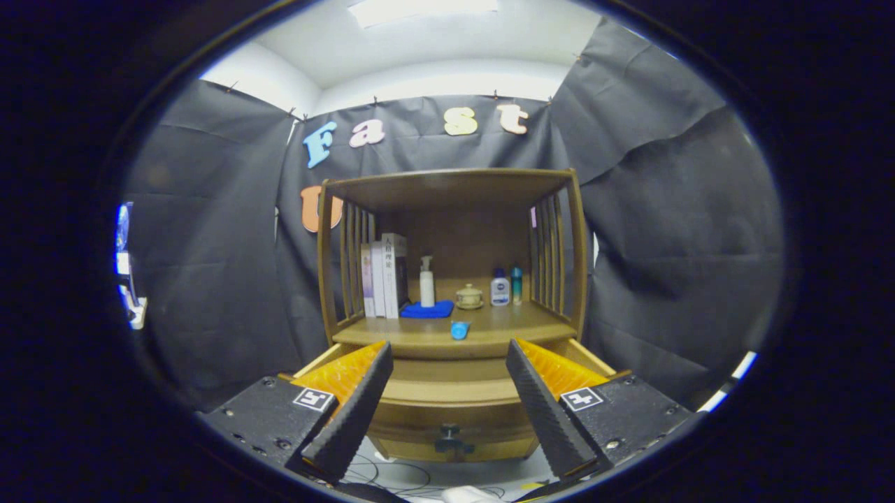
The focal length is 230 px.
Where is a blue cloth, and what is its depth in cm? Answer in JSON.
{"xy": [414, 311], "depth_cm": 60.3}
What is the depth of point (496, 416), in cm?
22.9
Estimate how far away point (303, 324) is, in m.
0.93
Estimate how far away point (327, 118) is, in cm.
103.7
